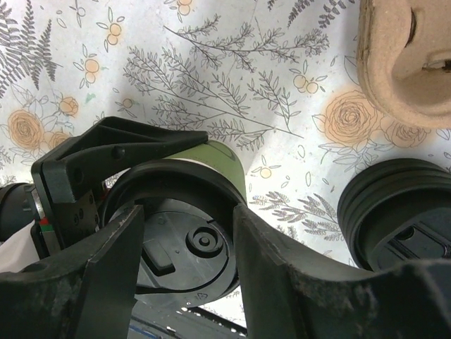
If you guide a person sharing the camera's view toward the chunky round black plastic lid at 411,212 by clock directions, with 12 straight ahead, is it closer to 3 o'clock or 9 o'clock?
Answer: 3 o'clock
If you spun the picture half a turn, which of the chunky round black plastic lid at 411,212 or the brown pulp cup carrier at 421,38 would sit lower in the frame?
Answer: the brown pulp cup carrier
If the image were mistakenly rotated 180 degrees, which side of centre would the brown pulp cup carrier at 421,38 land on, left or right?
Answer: left
